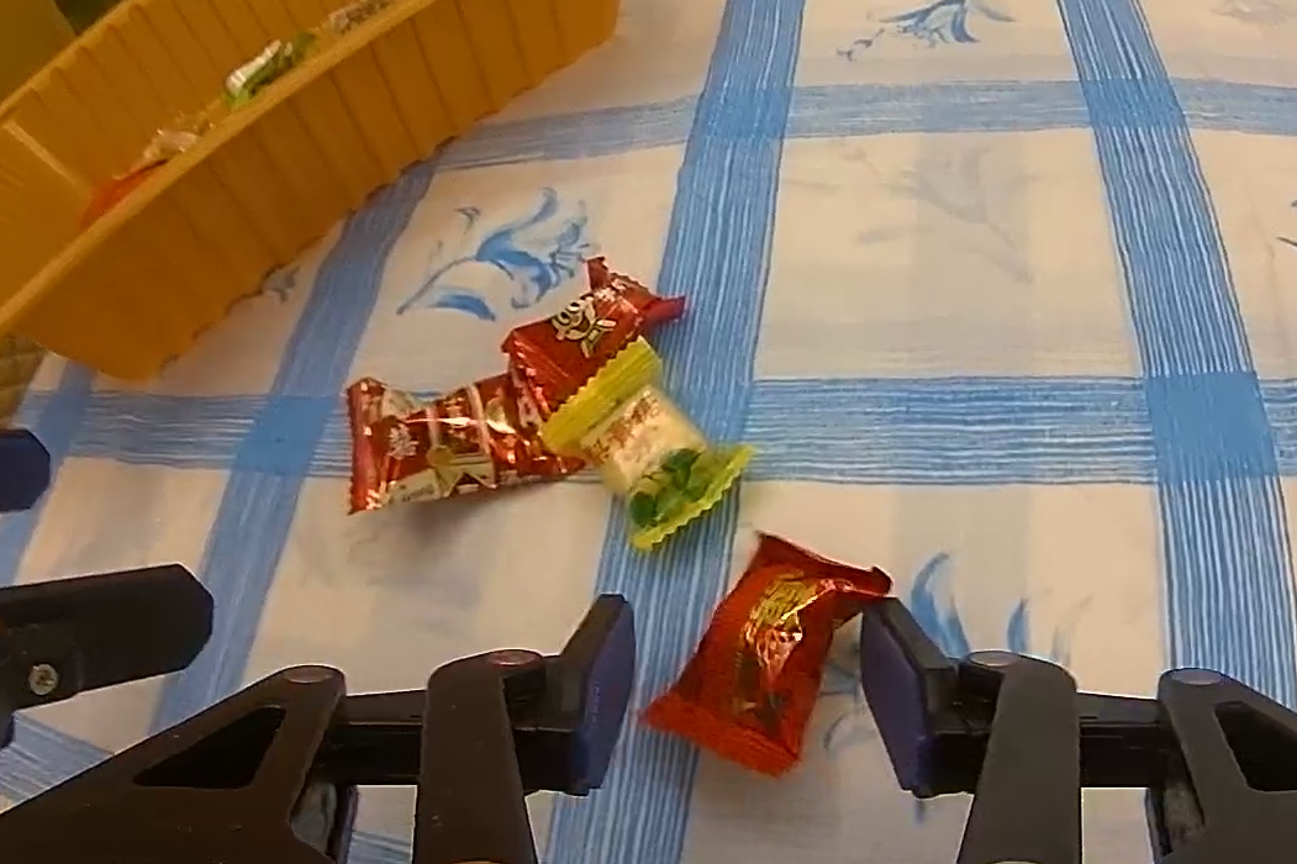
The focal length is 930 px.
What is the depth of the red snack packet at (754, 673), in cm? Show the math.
Physical size ≈ 4.1 cm
Edges: (713, 750), (818, 556)
Size in the image = √((818 - 713)² + (750 - 556)²) = 221 px
Depth = focal length × physical size / size in the image = 930 × 4.1 / 221 = 17.3 cm
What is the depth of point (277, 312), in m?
0.27
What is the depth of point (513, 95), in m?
0.30
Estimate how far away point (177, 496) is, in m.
0.23
